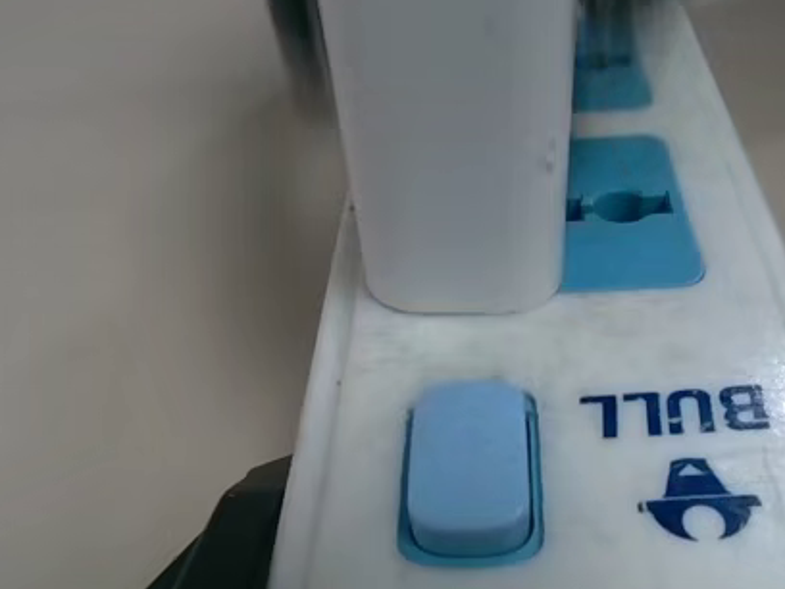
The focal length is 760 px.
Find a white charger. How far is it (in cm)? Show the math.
Location: (445, 118)
Opposite edges: (341, 128), (570, 128)
Apparent size = 570 − 341 = 229 px
Real size ≈ 2.2 cm
Distance from the camera = focal length × real size ÷ apparent size = 760 × 2.2 ÷ 229 = 7.3 cm
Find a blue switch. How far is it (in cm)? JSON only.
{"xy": [470, 466], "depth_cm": 6.9}
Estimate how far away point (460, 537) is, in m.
0.07
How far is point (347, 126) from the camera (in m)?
0.07
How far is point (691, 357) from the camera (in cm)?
8.0
